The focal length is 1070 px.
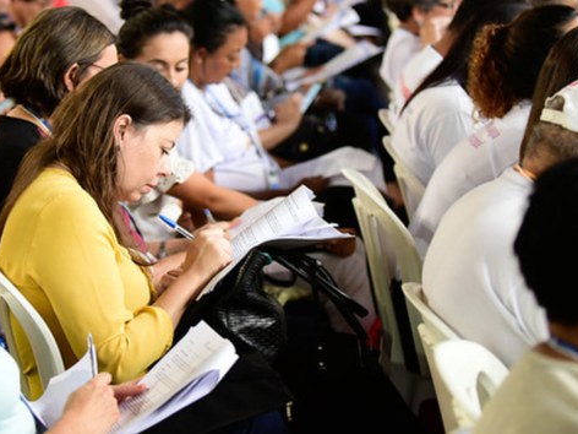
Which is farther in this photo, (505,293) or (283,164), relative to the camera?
(283,164)

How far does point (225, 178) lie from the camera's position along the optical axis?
12.5 ft

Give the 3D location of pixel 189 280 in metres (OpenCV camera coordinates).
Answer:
(-0.22, 0.14, 2.31)

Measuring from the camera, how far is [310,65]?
5.93 metres

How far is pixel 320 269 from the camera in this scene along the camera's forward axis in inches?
98.3

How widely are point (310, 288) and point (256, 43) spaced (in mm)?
2149

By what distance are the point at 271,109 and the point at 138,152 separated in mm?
2708

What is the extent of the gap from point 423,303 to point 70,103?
0.85 metres

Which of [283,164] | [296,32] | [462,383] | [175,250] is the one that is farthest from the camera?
[296,32]

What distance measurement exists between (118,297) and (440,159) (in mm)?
1498

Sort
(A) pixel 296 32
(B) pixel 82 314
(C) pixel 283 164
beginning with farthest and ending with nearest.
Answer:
(A) pixel 296 32 → (C) pixel 283 164 → (B) pixel 82 314

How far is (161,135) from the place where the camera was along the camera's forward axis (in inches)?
90.0

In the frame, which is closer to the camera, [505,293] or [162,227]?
[505,293]

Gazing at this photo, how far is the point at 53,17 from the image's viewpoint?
2.80 m

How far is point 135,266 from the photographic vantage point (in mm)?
2271

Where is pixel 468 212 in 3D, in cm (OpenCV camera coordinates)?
(35, -1, 210)

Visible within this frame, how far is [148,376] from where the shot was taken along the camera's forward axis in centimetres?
199

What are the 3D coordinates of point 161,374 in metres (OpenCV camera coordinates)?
(-0.24, 0.29, 1.98)

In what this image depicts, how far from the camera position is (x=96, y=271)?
2.04m

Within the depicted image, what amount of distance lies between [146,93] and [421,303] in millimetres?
726

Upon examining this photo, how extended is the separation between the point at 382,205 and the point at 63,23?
0.97m

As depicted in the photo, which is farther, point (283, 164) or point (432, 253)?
point (283, 164)

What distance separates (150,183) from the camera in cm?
232
